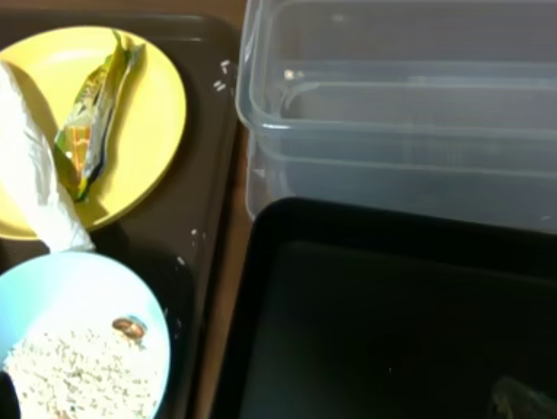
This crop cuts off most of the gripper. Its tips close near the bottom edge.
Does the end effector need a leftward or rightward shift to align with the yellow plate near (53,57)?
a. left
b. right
a
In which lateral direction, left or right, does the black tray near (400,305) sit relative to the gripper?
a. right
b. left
a
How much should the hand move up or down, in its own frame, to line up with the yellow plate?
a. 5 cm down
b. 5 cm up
b
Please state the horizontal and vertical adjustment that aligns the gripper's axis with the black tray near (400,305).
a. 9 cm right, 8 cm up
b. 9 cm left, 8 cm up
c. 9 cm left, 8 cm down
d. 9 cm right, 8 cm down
d
